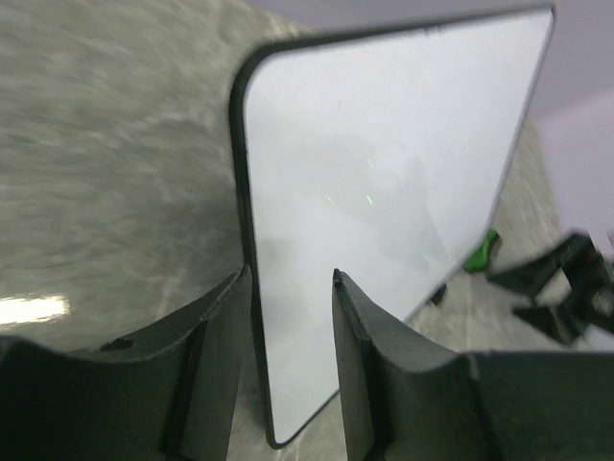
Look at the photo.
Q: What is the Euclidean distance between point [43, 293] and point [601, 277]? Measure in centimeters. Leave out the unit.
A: 54.5
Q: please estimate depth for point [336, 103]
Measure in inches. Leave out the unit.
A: 7.6
